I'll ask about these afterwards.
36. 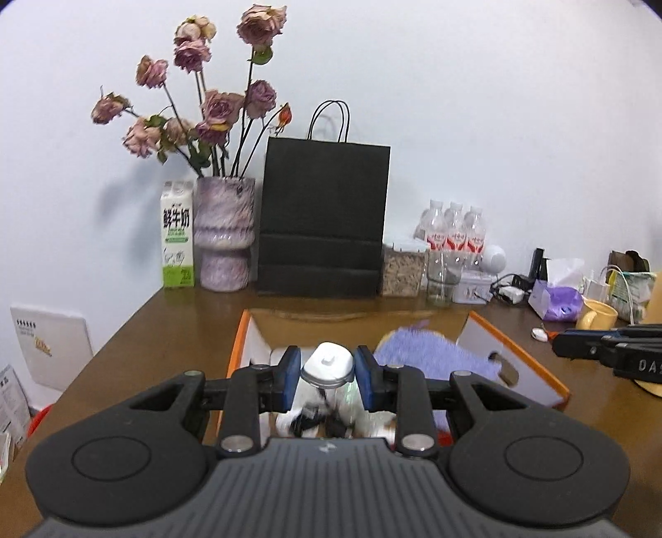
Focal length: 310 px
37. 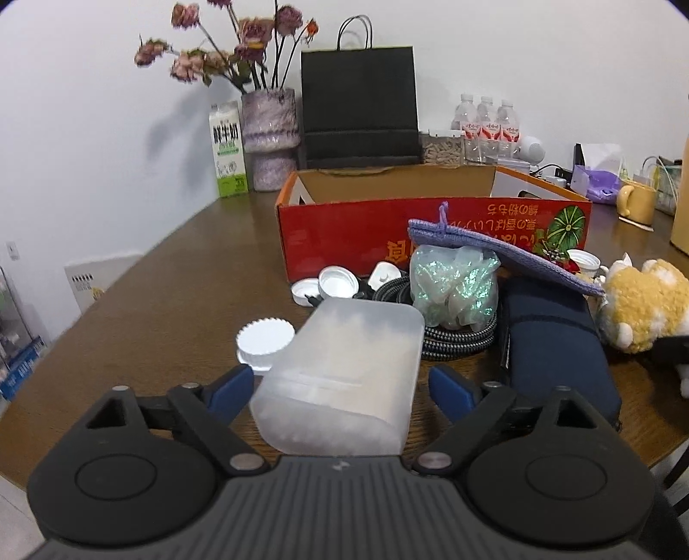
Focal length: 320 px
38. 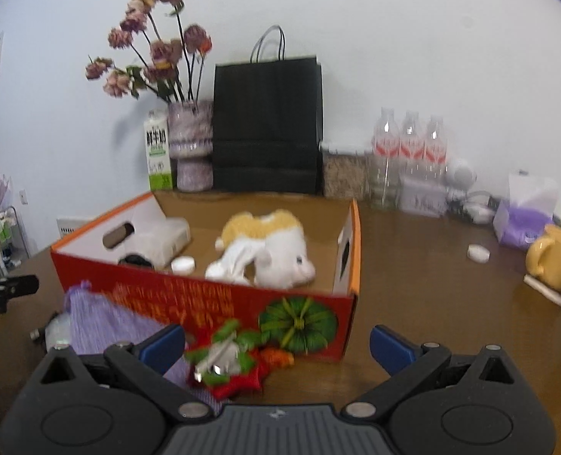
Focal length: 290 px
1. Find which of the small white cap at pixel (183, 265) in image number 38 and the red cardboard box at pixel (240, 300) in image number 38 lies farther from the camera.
The small white cap
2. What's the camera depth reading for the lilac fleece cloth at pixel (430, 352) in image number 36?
31.9cm
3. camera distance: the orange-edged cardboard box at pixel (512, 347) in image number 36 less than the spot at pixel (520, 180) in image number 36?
Yes
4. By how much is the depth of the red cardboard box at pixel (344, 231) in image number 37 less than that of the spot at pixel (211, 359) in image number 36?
12.7cm
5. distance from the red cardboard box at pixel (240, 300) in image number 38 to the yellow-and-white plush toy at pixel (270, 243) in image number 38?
11.5cm
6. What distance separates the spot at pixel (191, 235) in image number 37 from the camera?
46.7cm
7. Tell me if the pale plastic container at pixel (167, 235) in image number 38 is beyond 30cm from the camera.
Yes
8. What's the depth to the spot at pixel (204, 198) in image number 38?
43.9cm
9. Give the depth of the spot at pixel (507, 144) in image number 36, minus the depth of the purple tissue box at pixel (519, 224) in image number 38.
30.5cm
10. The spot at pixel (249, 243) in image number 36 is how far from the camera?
63.1cm
